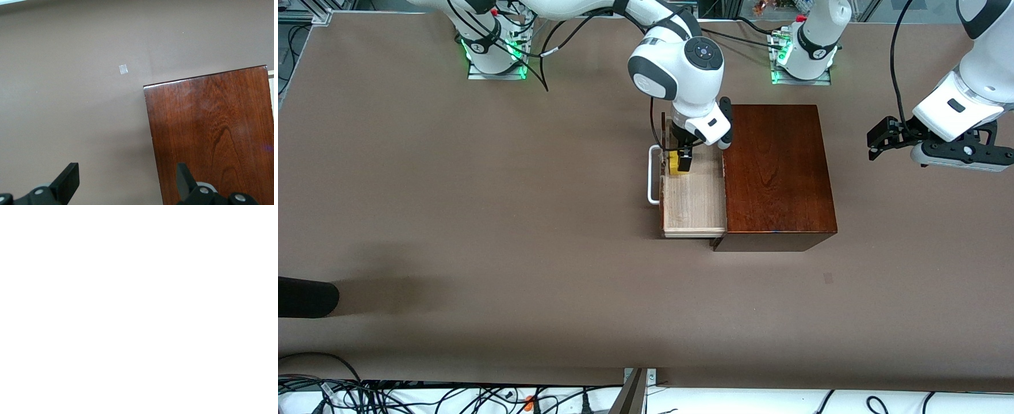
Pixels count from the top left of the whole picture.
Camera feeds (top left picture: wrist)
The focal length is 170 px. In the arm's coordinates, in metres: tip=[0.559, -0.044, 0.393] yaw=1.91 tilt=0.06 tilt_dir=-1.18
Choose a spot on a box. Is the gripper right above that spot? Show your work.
Box: at (210, 136)
Going straight down, the gripper lands at: (142, 111)
Gap right in the image ≈ 0.149 m
Gap up in the image ≈ -0.026 m
Image right, in the arm's axes = (cos(yaw), sin(yaw)) = (cos(1.91), sin(1.91)) = (-0.333, 0.943)
Image up, in the arm's axes = (-sin(yaw), cos(yaw)) = (-0.943, -0.333)
Move = gap right * image right + gap up * image up = 0.149 * (-0.333, 0.943) + (-0.026) * (-0.943, -0.333) = (-0.025, 0.149) m
New position = tip + move = (0.559, -0.044) + (-0.025, 0.149) = (0.534, 0.105) m
Distance to move = sqrt((-0.025)^2 + 0.149^2) = 0.151 m
Lined up (within 0.02 m)? 0.151 >= 0.02, so no
